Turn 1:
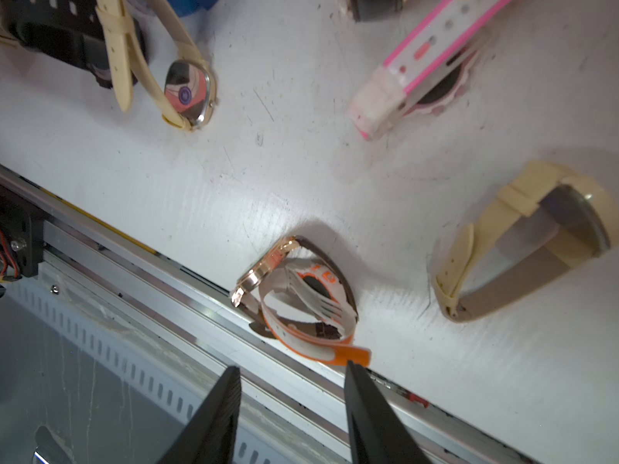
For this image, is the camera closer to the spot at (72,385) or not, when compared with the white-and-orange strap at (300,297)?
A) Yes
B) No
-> B
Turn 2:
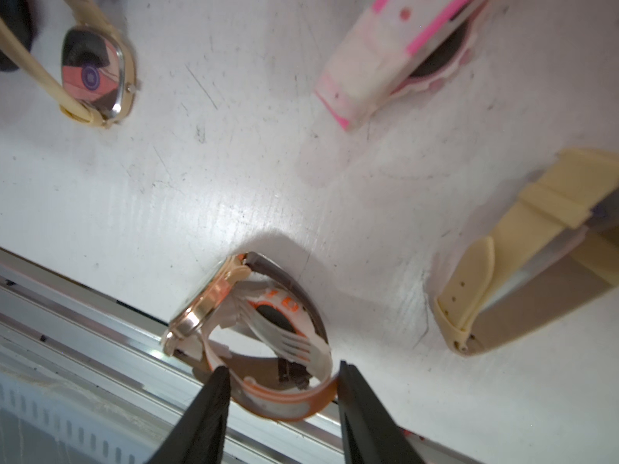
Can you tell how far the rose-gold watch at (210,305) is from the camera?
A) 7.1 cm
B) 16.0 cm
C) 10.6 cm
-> C
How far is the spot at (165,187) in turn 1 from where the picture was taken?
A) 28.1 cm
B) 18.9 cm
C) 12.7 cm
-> B
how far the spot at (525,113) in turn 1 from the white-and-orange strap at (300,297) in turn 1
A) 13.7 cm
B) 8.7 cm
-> A
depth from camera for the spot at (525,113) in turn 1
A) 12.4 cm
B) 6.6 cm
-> A
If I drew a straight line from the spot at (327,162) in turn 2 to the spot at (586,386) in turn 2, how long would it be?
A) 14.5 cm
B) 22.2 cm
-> A
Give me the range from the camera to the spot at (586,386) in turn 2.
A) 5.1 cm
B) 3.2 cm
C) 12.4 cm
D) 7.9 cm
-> C
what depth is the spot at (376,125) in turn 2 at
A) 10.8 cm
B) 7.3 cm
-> A
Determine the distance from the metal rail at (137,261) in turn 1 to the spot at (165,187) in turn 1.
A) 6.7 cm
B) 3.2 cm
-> A
